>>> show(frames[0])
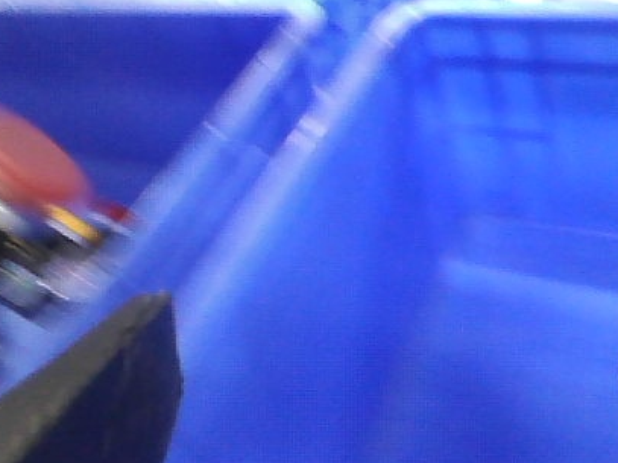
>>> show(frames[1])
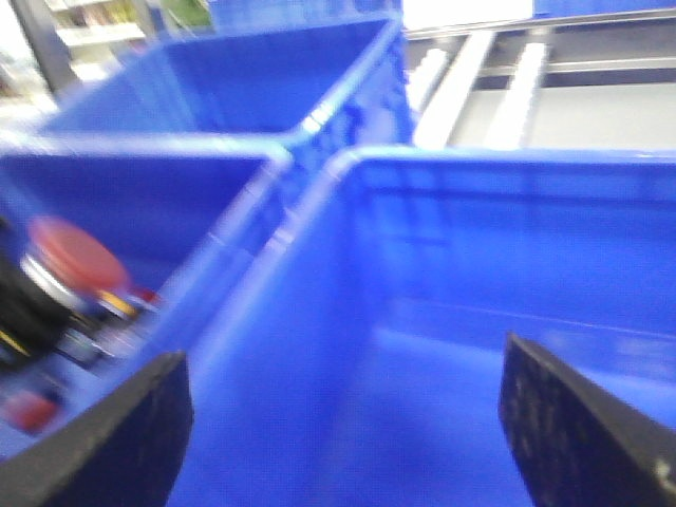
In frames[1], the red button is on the left.
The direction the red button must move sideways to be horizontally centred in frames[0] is right.
